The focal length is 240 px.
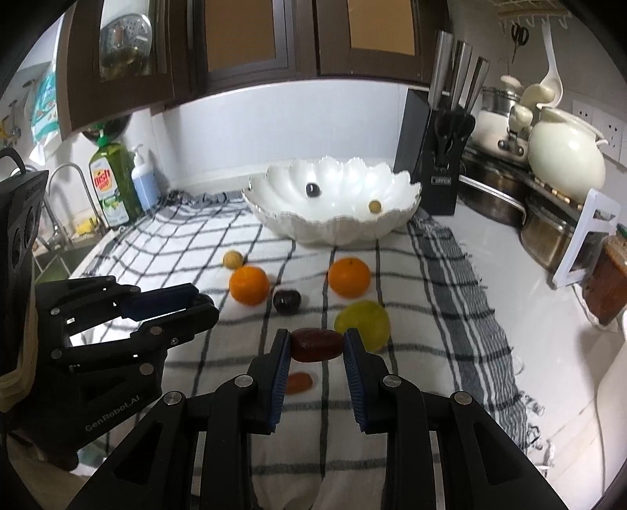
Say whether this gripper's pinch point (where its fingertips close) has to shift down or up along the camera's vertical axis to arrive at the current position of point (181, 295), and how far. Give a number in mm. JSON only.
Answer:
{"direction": "up", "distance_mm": 19}

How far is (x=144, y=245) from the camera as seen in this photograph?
388 mm

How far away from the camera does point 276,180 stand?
0.441m

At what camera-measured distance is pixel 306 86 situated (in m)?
0.408

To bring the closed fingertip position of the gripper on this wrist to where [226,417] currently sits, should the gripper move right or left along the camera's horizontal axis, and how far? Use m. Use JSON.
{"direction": "left", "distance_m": 0.028}

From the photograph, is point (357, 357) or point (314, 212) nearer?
point (357, 357)

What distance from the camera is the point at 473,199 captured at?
0.418 metres

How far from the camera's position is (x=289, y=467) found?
13.2 cm

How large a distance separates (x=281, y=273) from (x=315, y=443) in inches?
7.95

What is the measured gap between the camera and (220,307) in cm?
26.0

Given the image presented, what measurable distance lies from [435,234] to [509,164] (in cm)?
21.6

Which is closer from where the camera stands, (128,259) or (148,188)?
(128,259)

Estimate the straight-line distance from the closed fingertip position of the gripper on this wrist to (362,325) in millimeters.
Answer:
69

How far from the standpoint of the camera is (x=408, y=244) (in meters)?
0.338

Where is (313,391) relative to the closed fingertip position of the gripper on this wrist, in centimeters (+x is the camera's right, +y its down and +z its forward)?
(-0.4, 6.3, 5.3)

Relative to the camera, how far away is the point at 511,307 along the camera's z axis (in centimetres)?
23.0

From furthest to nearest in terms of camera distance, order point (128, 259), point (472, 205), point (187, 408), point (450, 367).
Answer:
1. point (472, 205)
2. point (128, 259)
3. point (450, 367)
4. point (187, 408)

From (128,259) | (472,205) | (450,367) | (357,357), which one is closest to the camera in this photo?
(357,357)

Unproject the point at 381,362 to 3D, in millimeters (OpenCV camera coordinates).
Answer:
(27, 38, 93)

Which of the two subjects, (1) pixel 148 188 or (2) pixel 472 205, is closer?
(2) pixel 472 205

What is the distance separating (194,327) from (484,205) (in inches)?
20.59

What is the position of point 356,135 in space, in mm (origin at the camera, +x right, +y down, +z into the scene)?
(90, -307, 487)

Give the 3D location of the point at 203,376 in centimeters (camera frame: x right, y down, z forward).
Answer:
(-10.6, 9.9, 19.2)

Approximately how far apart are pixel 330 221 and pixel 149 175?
1.620 feet

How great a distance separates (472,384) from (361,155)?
514mm

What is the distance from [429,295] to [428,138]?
0.255 m

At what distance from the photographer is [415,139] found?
0.350 metres
